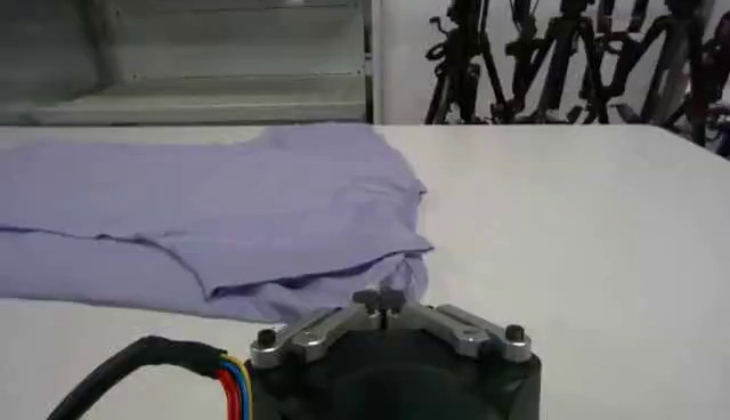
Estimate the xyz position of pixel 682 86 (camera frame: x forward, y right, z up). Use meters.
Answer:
(0.984, 0.824, 0.345)

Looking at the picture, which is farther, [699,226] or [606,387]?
[699,226]

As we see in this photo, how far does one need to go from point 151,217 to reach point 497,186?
0.334 metres

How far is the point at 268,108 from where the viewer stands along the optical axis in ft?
3.188

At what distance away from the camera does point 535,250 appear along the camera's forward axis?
28.9 centimetres

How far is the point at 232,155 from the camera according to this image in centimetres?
45.9

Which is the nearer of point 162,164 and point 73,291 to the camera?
point 73,291

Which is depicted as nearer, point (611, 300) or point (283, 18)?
point (611, 300)

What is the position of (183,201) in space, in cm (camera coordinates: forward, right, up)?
(36.7, -18.2, 1.6)

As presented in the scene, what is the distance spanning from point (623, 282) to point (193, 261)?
12.02 inches

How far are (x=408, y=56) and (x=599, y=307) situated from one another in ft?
3.693

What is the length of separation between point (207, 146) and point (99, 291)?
277mm

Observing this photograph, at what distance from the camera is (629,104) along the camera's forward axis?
1.149 m

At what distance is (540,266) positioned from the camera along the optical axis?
0.273 m

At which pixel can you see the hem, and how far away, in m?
(331, 291), 0.254 m

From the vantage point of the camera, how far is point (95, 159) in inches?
18.73

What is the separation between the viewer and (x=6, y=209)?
36.5 centimetres

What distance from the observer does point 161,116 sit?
1.002 metres
